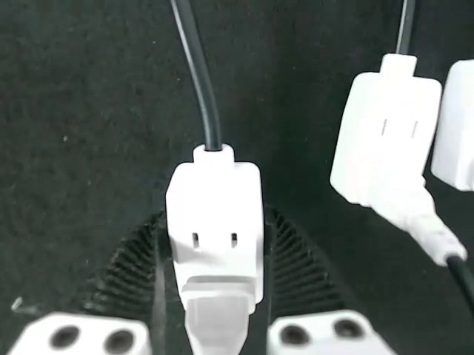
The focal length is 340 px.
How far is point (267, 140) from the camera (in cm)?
14.4
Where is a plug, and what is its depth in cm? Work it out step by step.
Pixel: (453, 153)
Edges: (452, 66), (452, 186)
Size in pixels = 186 - 66 = 120 px
True size ≈ 4.7 cm
Depth = focal length * true size / size in pixels = 340 * 4.7 / 120 = 13.3 cm
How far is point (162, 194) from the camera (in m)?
0.15
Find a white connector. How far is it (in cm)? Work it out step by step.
Pixel: (215, 207)
Edges: (173, 252), (262, 248)
Size in pixels = sqrt((262 - 173)^2 + (252 - 248)^2) = 89 px
True size ≈ 3.1 cm
Depth = focal length * true size / size in pixels = 340 * 3.1 / 89 = 11.8 cm
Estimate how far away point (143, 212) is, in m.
0.15
